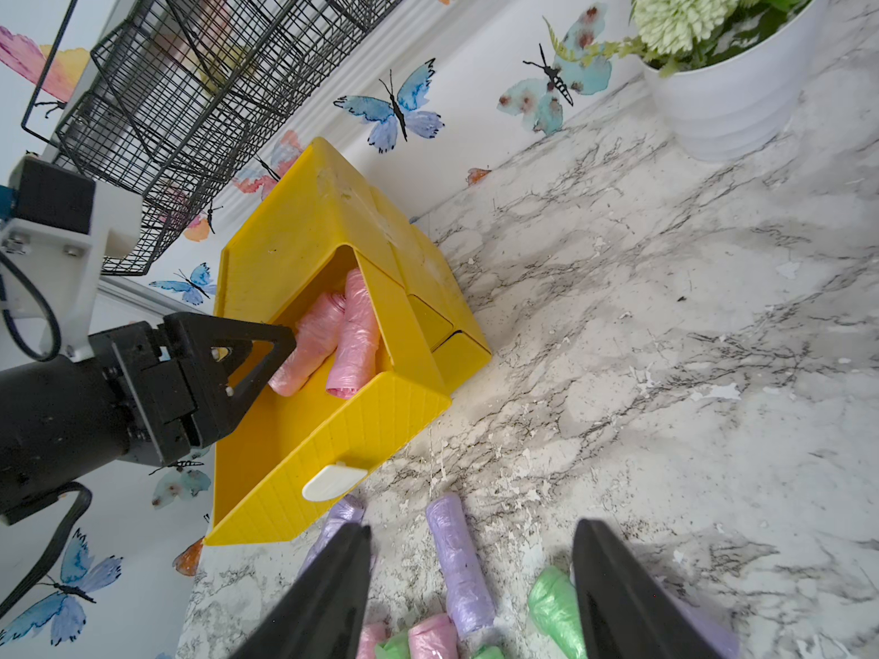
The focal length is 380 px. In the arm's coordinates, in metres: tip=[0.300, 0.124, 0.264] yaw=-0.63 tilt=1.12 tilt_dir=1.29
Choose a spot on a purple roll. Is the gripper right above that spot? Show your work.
Purple roll: pixel (471, 607)
Where the gripper would land: (662, 569)
Offset right in the picture ≈ -0.150 m
Offset up in the picture ≈ -0.027 m
Picture right, in the arm's axes = (cos(yaw), sin(yaw)) = (cos(-0.63), sin(-0.63)) = (0.808, -0.589)
Picture up, in the arm's axes = (-sin(yaw), cos(yaw)) = (0.589, 0.808)
Move = offset right × picture right + offset up × picture up = -0.150 × (0.808, -0.589) + (-0.027) × (0.589, 0.808) = (-0.137, 0.067) m
New position = tip + move = (0.300, 0.124) + (-0.137, 0.067) = (0.163, 0.191) m
Length of the move = √((-0.137)² + 0.067²) = 0.153 m
Lined up (within 0.02 m)? 0.153 ≥ 0.02, so no
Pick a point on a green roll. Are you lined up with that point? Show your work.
Green roll: pixel (553, 596)
Where the gripper would land: (662, 569)
Offset right in the picture ≈ -0.074 m
Offset up in the picture ≈ -0.017 m
Picture right, in the arm's axes = (cos(yaw), sin(yaw)) = (cos(-0.63), sin(-0.63)) = (0.808, -0.589)
Picture up, in the arm's axes = (-sin(yaw), cos(yaw)) = (0.589, 0.808)
Move = offset right × picture right + offset up × picture up = -0.074 × (0.808, -0.589) + (-0.017) × (0.589, 0.808) = (-0.070, 0.030) m
New position = tip + move = (0.300, 0.124) + (-0.070, 0.030) = (0.230, 0.154) m
Length of the move = √((-0.070)² + 0.030²) = 0.076 m
Lined up (within 0.02 m)? 0.076 ≥ 0.02, so no
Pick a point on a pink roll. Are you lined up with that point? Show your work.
Pink roll: pixel (319, 326)
Where the gripper would land: (662, 569)
Offset right in the picture ≈ -0.203 m
Offset up in the picture ≈ 0.168 m
Picture right, in the arm's axes = (cos(yaw), sin(yaw)) = (cos(-0.63), sin(-0.63)) = (0.808, -0.589)
Picture up, in the arm's axes = (-sin(yaw), cos(yaw)) = (0.589, 0.808)
Move = offset right × picture right + offset up × picture up = -0.203 × (0.808, -0.589) + 0.168 × (0.589, 0.808) = (-0.065, 0.255) m
New position = tip + move = (0.300, 0.124) + (-0.065, 0.255) = (0.235, 0.379) m
Length of the move = √((-0.065)² + 0.255²) = 0.263 m
Lined up (within 0.02 m)? 0.263 ≥ 0.02, so no
